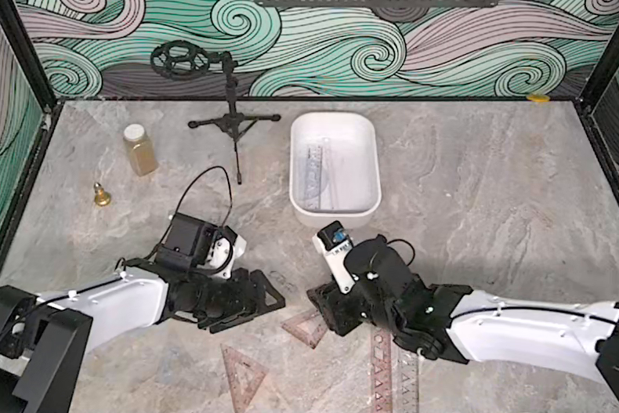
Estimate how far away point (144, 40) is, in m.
1.151
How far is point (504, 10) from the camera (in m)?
1.096
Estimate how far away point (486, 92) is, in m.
1.271
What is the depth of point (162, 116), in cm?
120.7
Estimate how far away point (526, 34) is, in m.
1.162
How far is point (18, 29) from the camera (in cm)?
111.1
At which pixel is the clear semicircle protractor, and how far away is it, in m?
(315, 173), 1.107 m
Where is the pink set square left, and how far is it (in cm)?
(245, 378), 85.6 cm
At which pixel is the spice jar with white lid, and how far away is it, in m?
(143, 161), 1.087 m
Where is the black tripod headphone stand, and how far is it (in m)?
(183, 60), 0.973 m
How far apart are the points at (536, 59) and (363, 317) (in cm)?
75.0
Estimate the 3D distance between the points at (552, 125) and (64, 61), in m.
1.038
